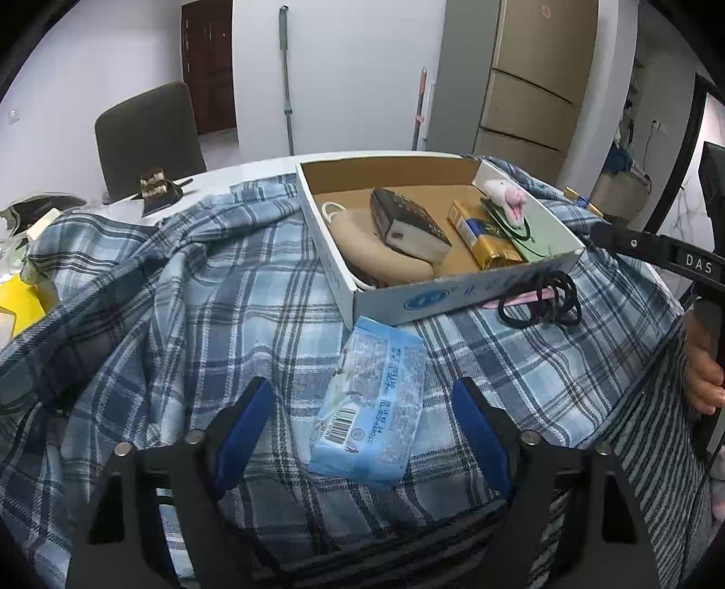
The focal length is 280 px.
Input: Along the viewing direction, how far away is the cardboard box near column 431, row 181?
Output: Roughly 0.313 metres from the viewpoint.
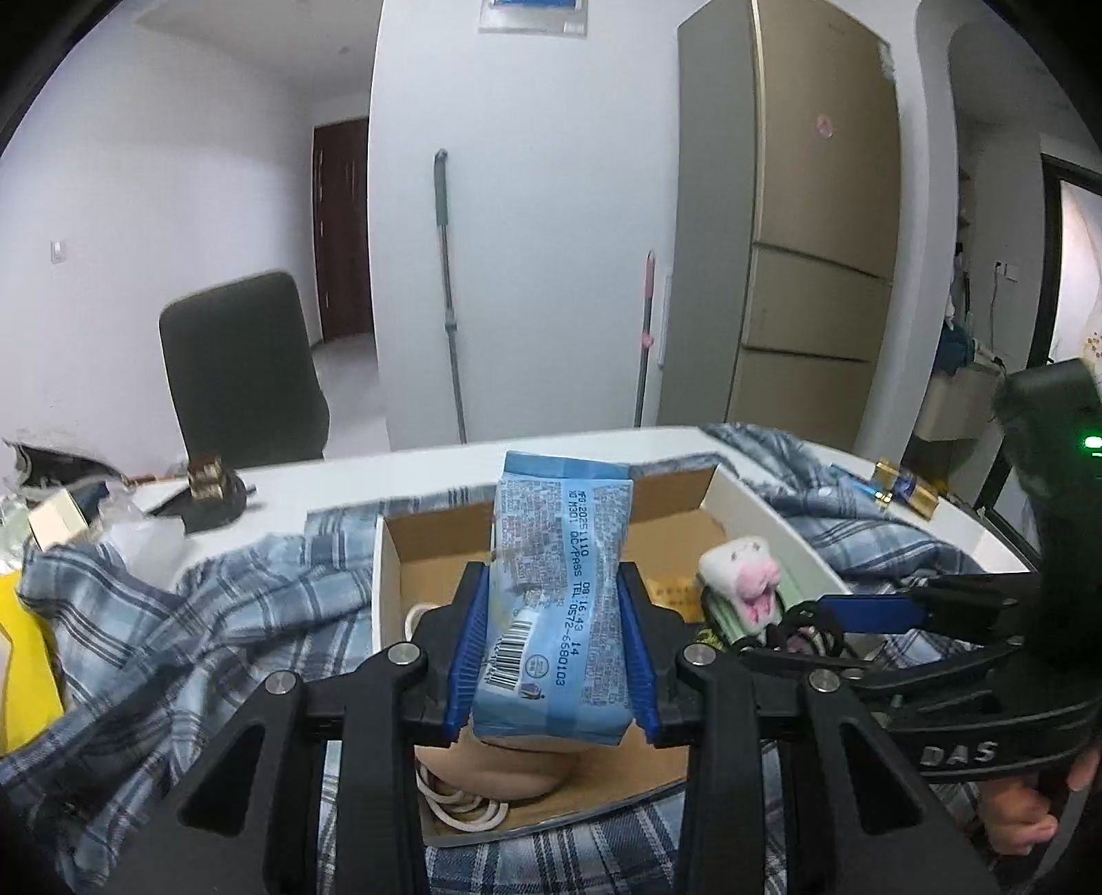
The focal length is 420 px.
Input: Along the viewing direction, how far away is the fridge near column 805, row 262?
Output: Roughly 0.785 metres from the viewpoint.
